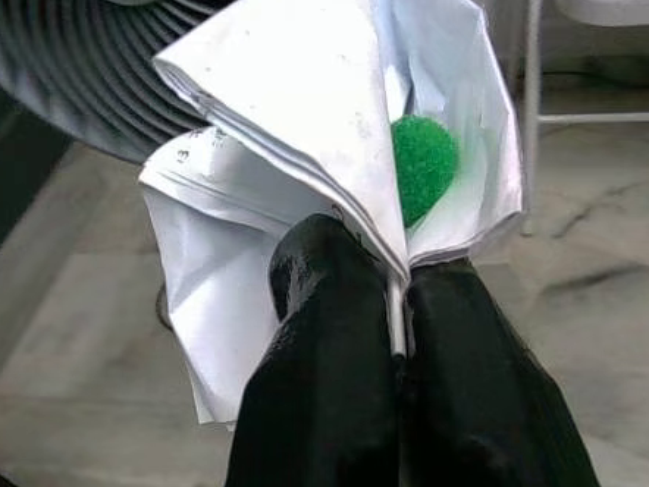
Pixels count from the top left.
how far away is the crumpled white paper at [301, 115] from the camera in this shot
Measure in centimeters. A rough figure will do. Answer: 9
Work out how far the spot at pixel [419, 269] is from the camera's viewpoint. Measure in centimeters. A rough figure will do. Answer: 8
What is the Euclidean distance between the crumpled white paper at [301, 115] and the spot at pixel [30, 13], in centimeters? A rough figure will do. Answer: 28
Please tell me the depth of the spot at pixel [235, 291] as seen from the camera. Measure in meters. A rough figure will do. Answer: 0.12
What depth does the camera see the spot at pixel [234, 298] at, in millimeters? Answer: 121
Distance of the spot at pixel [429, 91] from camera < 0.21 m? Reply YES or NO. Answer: YES.
